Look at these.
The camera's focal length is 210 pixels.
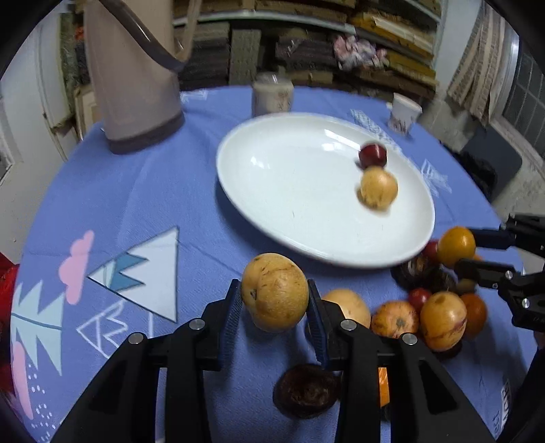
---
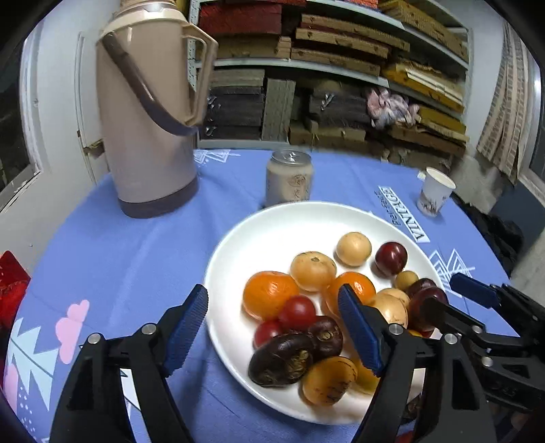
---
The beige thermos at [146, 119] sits 201 mm from the camera.
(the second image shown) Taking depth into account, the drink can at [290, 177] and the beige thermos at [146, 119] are 202 mm apart.
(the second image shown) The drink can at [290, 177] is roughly 60 mm across.
